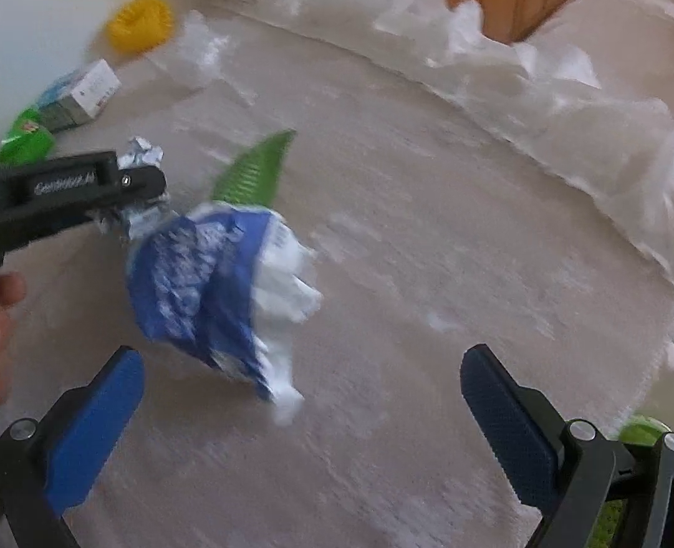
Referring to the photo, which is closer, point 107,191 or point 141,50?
point 107,191

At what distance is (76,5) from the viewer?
0.292 metres

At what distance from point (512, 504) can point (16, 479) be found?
16.4 cm

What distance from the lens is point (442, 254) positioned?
0.177 metres

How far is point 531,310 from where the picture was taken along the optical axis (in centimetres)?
15.7

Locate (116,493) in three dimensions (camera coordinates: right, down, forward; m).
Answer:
(-0.112, 0.120, 0.155)

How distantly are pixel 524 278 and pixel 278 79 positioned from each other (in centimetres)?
21.8

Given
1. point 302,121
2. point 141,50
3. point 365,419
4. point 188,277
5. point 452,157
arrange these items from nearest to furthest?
1. point 188,277
2. point 365,419
3. point 452,157
4. point 302,121
5. point 141,50

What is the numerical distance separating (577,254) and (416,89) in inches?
5.50

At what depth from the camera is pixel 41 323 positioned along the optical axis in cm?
21.0

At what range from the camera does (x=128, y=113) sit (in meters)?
0.298

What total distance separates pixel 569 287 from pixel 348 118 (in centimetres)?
16.0

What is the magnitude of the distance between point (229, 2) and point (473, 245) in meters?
0.409

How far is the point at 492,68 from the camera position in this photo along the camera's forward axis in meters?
0.203

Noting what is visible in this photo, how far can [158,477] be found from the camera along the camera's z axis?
15.7cm

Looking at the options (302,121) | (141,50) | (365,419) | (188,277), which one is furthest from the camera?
(141,50)

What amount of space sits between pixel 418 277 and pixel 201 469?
5.32 inches

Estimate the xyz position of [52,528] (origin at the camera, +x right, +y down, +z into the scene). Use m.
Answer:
(-0.046, 0.045, 0.040)

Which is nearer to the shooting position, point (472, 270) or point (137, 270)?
point (137, 270)

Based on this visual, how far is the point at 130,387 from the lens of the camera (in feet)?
0.328

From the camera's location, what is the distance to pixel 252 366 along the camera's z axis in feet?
0.456

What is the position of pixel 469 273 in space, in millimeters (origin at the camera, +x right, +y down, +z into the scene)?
(61, 0, 170)

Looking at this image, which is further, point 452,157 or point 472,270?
point 452,157
